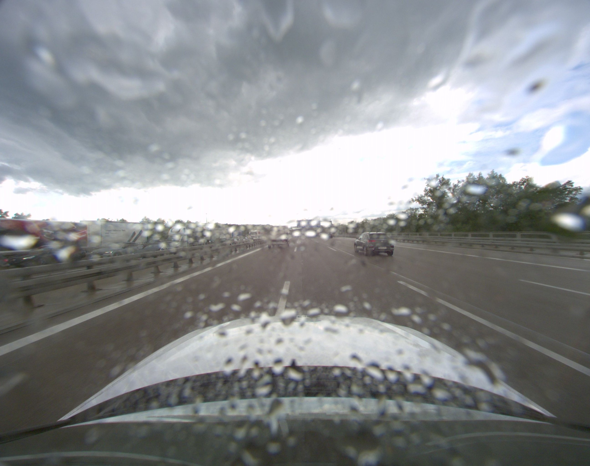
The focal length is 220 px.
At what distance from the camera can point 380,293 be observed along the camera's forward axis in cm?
546

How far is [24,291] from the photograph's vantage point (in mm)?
4211

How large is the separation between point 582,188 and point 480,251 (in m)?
47.4

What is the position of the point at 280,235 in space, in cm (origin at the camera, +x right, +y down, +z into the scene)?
(-169, 34, 2003)

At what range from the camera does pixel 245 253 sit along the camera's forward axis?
16699 millimetres

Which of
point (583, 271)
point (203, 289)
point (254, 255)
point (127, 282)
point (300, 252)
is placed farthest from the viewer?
point (300, 252)

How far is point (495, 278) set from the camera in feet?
22.9

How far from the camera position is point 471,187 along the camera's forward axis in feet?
127

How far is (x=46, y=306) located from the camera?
455 cm

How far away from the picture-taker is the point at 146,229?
3360 cm

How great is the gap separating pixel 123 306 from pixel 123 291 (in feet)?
4.85

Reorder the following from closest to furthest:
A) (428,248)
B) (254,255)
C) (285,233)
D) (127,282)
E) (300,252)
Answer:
(127,282) < (254,255) < (300,252) < (428,248) < (285,233)

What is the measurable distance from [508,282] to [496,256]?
8199mm

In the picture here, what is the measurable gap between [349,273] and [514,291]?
444 cm

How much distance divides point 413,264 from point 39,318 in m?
11.7

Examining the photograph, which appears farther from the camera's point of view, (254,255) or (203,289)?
(254,255)

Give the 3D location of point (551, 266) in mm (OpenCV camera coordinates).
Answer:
(10404, 1410, 9089)

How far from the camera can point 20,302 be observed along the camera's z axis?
470 centimetres

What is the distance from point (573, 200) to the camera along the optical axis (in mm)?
38665

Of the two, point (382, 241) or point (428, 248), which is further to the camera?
point (428, 248)

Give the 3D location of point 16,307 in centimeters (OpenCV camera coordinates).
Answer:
(-566, 150, 442)

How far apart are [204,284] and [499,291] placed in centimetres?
799
